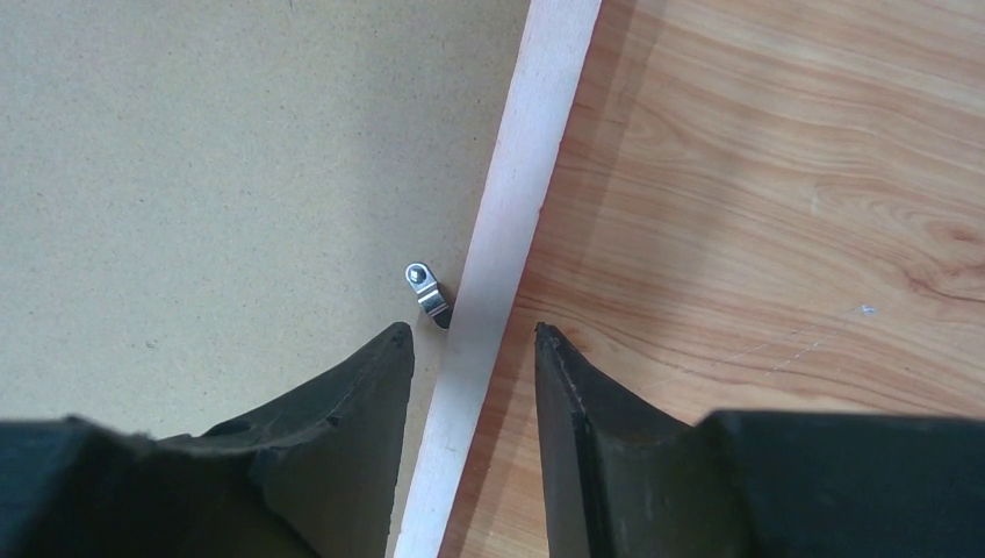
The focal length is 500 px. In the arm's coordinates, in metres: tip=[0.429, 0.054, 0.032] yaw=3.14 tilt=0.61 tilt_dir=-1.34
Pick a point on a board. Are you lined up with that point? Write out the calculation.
Board: pixel (754, 270)
Going straight down, the gripper lands at: (467, 336)
Error right in the image ≈ 0.082 m
Error up in the image ≈ 0.020 m
Image right, in the arm's axes = (cos(yaw), sin(yaw)) = (cos(3.14), sin(3.14)) = (-1.000, 0.002)
Image up, in the arm's axes = (-sin(yaw), cos(yaw)) = (-0.002, -1.000)
Move = error right · image right + error up · image up = 0.082 · (-1.000, 0.002) + 0.020 · (-0.002, -1.000) = (-0.082, -0.020) m
New position = tip + move = (0.429, 0.054) + (-0.082, -0.020) = (0.347, 0.034) m
Length of the move = √((-0.082)² + (-0.020)²) = 0.084 m
Lined up (within 0.02 m)? 0.084 ≥ 0.02, so no
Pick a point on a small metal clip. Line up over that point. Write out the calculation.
Small metal clip: pixel (418, 276)
Going straight down, the gripper lands at: (467, 336)
Error right in the image ≈ -0.017 m
Error up in the image ≈ 0.016 m
Image right, in the arm's axes = (cos(yaw), sin(yaw)) = (cos(3.14), sin(3.14)) = (-1.000, 0.002)
Image up, in the arm's axes = (-sin(yaw), cos(yaw)) = (-0.002, -1.000)
Move = error right · image right + error up · image up = -0.017 · (-1.000, 0.002) + 0.016 · (-0.002, -1.000) = (0.017, -0.016) m
New position = tip + move = (0.429, 0.054) + (0.017, -0.016) = (0.446, 0.038) m
Length of the move = √(0.017² + (-0.016)²) = 0.023 m
Lined up to begin with (within 0.02 m)? 0.023 ≥ 0.02, so no
